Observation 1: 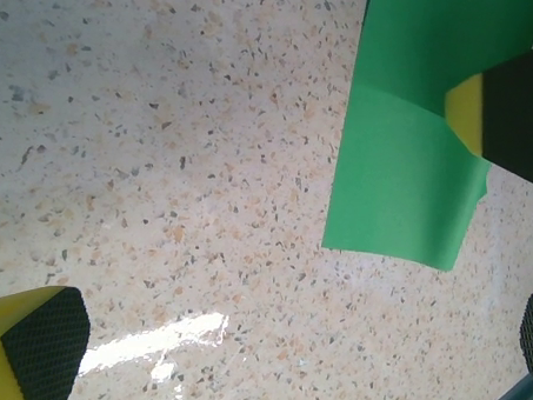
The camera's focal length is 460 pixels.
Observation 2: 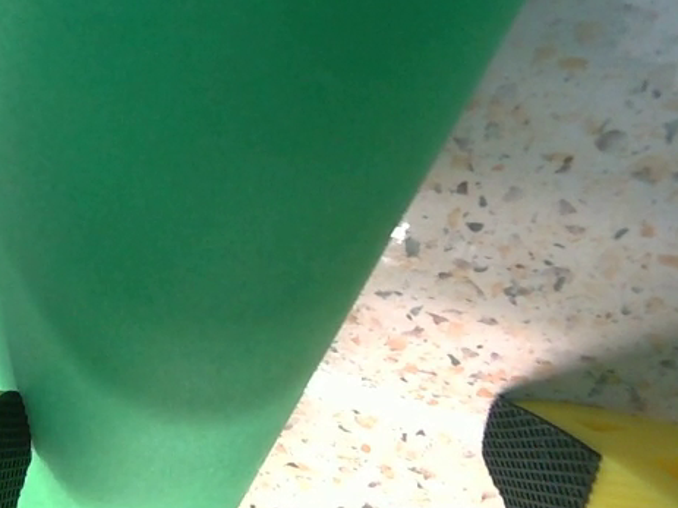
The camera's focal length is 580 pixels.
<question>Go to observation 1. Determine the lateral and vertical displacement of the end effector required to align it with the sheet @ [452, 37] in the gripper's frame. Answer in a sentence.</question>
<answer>You'd go 7.3 centimeters to the right and 1.6 centimeters up.</answer>
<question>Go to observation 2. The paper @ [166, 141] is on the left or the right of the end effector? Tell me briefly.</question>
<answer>My answer: left.</answer>
